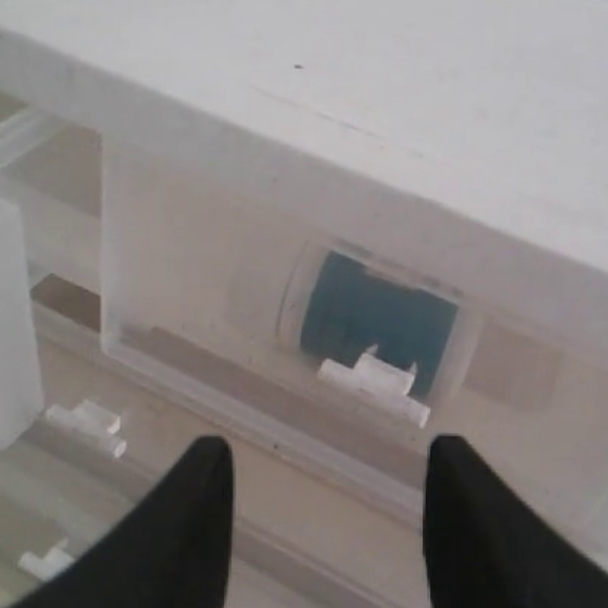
<question>How far is it, along the gripper's heading, from the fingertips to the bottle at pixel (380, 323) (cm)? Format: JSON</question>
<answer>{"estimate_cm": 7.4}</answer>
